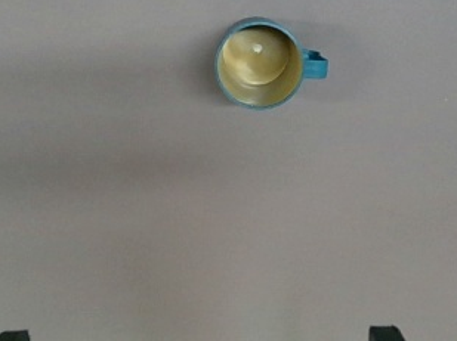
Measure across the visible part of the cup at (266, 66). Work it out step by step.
Actual span ≈ 9.0 cm
Edge pixels: (239, 103), (291, 34)
Apparent span = √((291 − 239)² + (103 − 34)²) = 86 px
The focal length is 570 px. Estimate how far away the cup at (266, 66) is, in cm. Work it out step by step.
Distance from the camera = focal length × actual span ÷ apparent span = 570 × 9.0 ÷ 86 = 59.7 cm
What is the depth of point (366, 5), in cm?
59.6
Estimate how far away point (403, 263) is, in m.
0.679
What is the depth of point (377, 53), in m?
0.610
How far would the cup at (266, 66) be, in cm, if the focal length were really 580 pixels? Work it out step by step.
Distance from the camera = focal length × actual span ÷ apparent span = 580 × 9.0 ÷ 86 = 60.7 cm
